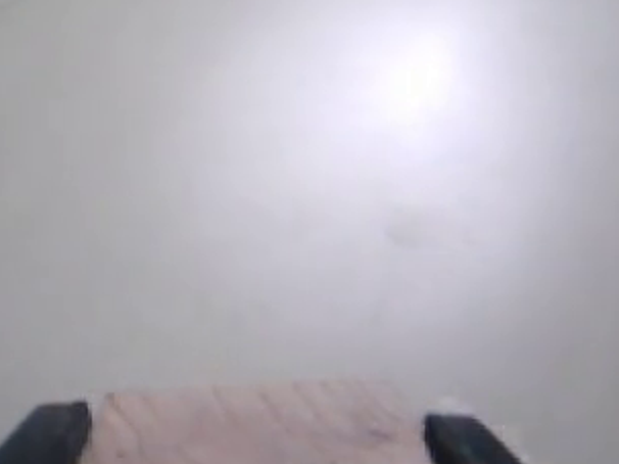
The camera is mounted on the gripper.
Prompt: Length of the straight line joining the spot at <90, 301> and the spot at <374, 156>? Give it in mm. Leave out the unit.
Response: 216

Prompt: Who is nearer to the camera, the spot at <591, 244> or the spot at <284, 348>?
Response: spot at <284, 348>

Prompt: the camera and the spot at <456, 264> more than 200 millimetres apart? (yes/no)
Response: yes

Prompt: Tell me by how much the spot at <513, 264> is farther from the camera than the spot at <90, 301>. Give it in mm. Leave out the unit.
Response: 142

